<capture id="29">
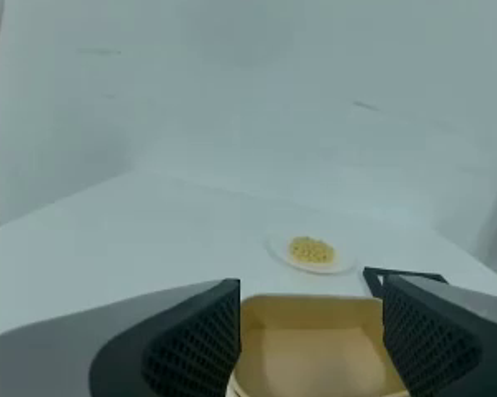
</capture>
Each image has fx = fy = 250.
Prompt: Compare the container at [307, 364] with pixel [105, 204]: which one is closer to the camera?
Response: The container at [307, 364] is nearer.

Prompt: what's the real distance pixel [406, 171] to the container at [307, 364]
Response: About 58.8 centimetres, straight-line.

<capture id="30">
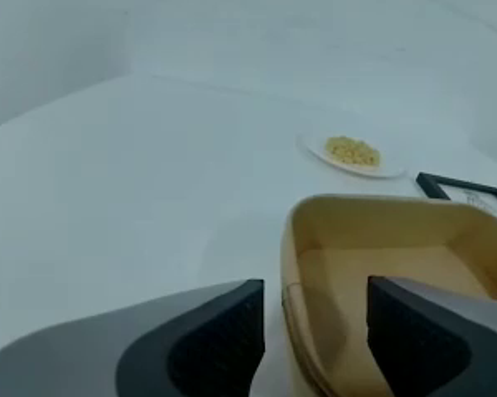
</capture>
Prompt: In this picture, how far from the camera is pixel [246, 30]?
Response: I'd say 45.9 centimetres.

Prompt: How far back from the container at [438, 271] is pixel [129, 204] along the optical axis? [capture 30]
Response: 8.4 centimetres behind.

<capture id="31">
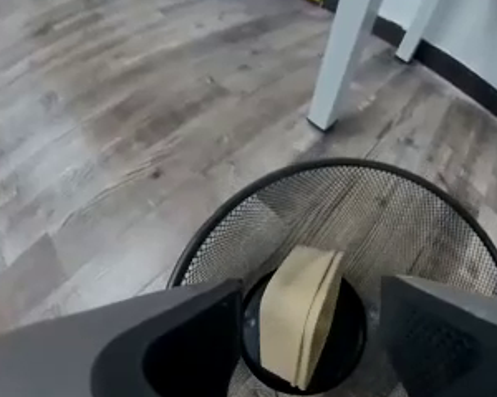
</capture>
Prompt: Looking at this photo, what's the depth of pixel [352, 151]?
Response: It's 50.2 centimetres away.

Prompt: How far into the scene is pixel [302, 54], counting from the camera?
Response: I'd say 65.8 centimetres.

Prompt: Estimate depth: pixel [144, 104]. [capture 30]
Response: Roughly 39.7 centimetres from the viewpoint.

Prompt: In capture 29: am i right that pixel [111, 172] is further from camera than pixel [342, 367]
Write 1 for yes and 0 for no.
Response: 1

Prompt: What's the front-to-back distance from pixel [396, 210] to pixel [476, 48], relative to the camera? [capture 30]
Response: That's about 23.0 centimetres.

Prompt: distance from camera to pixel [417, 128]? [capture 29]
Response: About 56.2 centimetres.

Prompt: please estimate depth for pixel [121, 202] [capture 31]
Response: Roughly 45.8 centimetres from the viewpoint.

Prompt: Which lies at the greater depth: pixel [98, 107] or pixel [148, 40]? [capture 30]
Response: pixel [148, 40]

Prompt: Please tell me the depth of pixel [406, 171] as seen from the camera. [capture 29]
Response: About 60.4 centimetres from the camera.

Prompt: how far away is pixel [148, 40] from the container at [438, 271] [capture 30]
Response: Best guess: 65.1 centimetres.

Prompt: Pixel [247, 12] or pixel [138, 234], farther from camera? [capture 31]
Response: It's pixel [247, 12].

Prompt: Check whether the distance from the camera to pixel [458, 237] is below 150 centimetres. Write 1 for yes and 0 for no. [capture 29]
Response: 1

